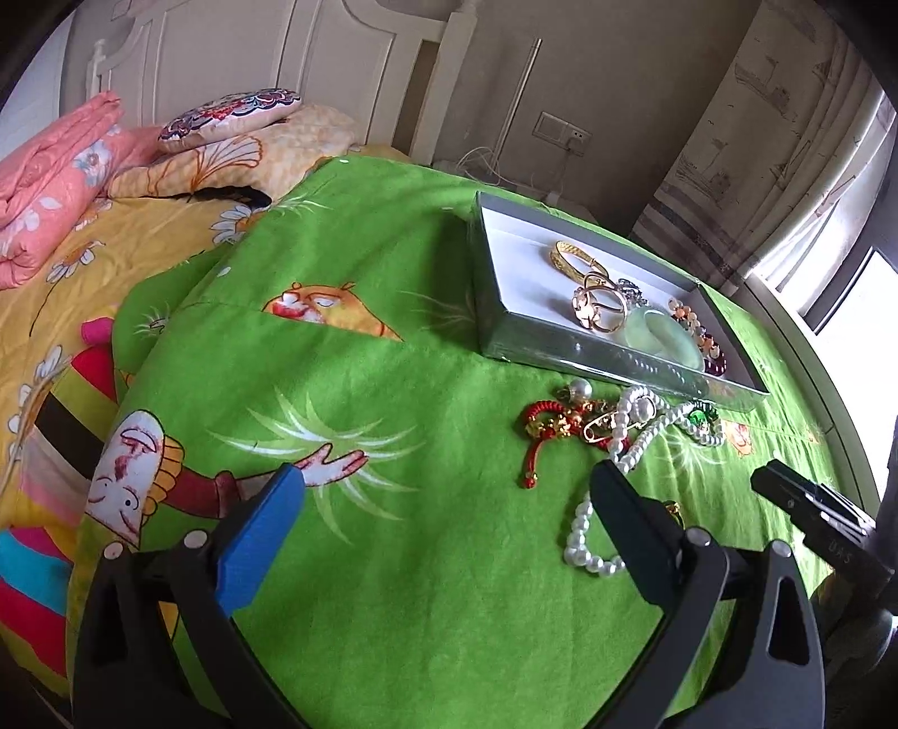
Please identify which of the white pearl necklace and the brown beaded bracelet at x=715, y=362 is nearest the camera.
The white pearl necklace
